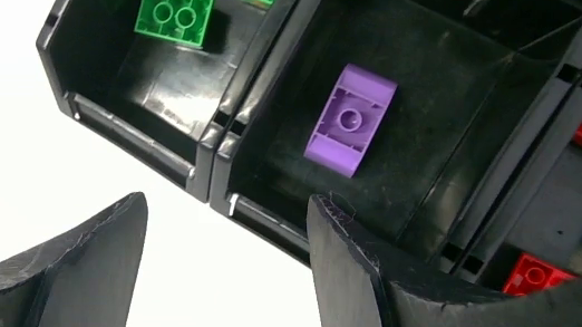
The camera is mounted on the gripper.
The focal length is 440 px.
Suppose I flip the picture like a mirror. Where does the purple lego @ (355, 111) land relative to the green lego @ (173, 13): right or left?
left
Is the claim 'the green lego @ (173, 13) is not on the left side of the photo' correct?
no
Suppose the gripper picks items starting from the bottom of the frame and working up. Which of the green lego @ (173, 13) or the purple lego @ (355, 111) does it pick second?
the green lego
